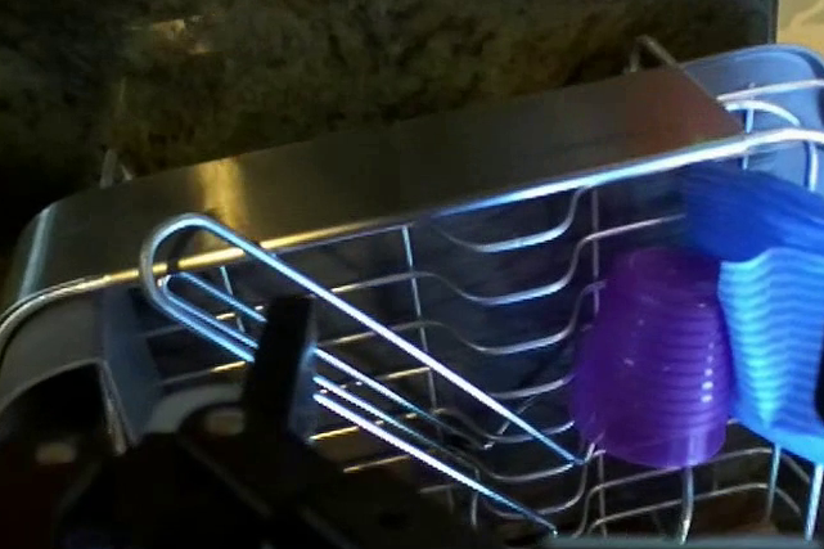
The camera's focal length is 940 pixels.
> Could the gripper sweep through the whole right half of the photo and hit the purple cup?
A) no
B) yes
B
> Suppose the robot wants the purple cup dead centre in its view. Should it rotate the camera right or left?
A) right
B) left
A
